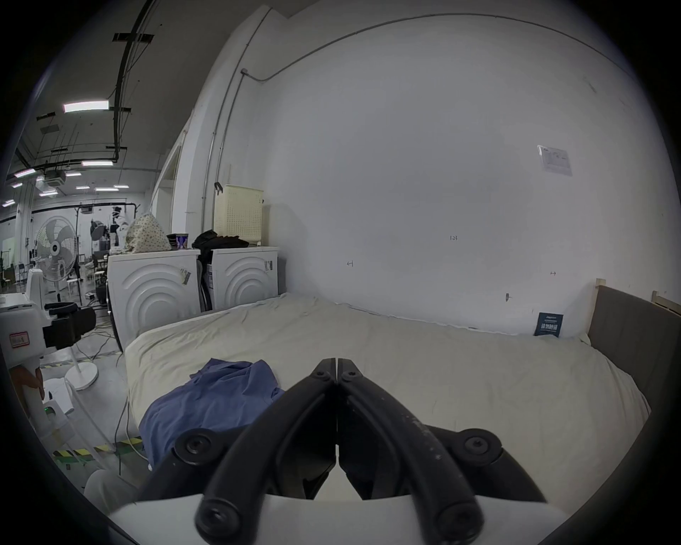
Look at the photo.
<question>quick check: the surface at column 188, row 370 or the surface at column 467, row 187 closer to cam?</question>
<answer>The surface at column 188, row 370, I think.</answer>
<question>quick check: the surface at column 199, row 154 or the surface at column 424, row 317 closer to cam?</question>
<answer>The surface at column 424, row 317, I think.</answer>
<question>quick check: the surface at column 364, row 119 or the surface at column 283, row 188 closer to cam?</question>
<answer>The surface at column 364, row 119, I think.</answer>
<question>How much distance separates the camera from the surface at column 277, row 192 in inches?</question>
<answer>66.0in.</answer>
